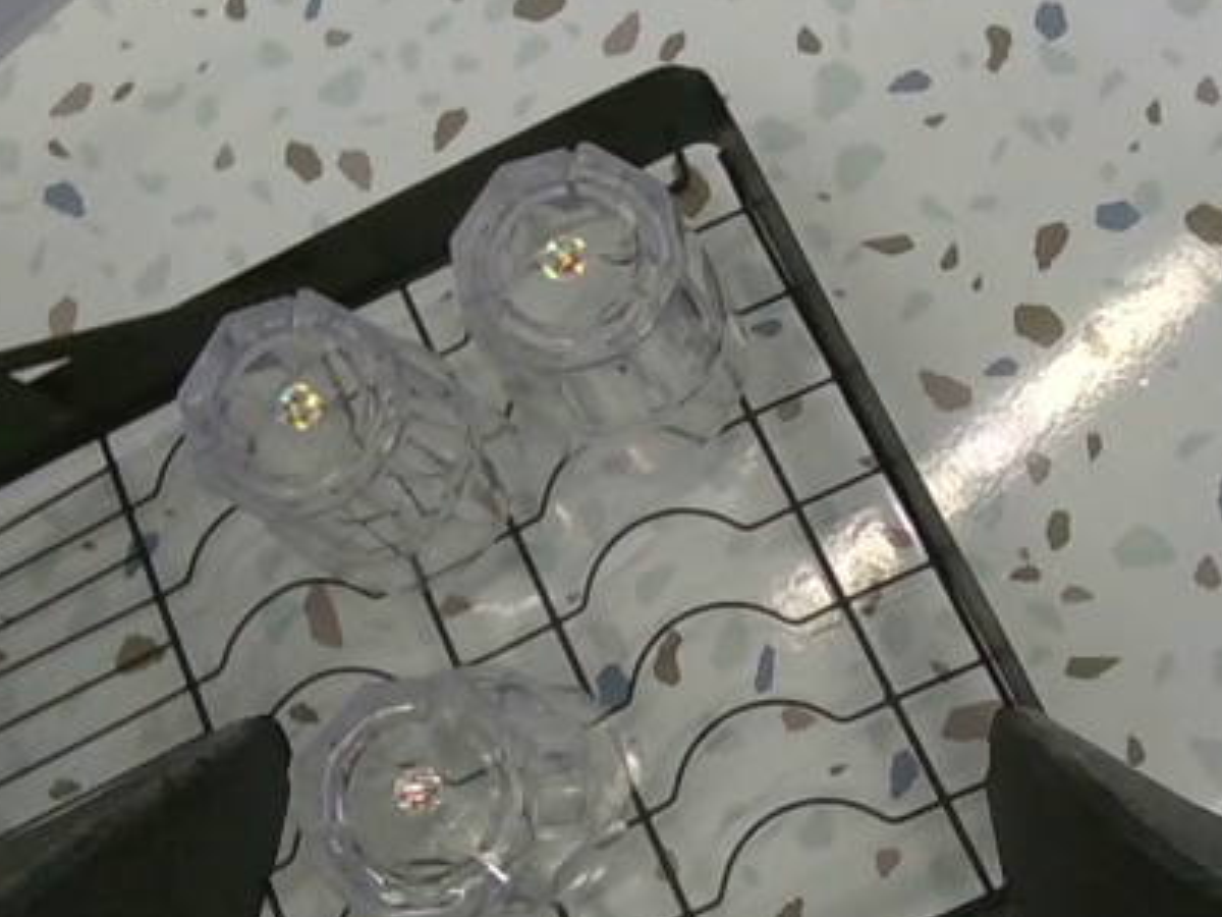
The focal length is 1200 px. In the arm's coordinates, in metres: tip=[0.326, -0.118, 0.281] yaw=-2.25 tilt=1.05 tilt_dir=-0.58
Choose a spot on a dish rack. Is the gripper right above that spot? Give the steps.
Dish rack: pixel (777, 622)
Going straight down, the gripper lands at: (794, 762)
Error right in the image ≈ -0.006 m
Error up in the image ≈ 0.048 m
Image right, in the arm's axes = (cos(yaw), sin(yaw)) = (cos(-2.25), sin(-2.25)) = (-0.628, -0.778)
Image up, in the arm's axes = (-sin(yaw), cos(yaw)) = (0.778, -0.628)
Move = error right × image right + error up × image up = -0.006 × (-0.628, -0.778) + 0.048 × (0.778, -0.628) = (0.041, -0.025) m
New position = tip + move = (0.326, -0.118) + (0.041, -0.025) = (0.367, -0.143) m
Length of the move = √(0.041² + (-0.025)²) = 0.048 m
Lined up (within 0.02 m)? 0.048 ≥ 0.02, so no
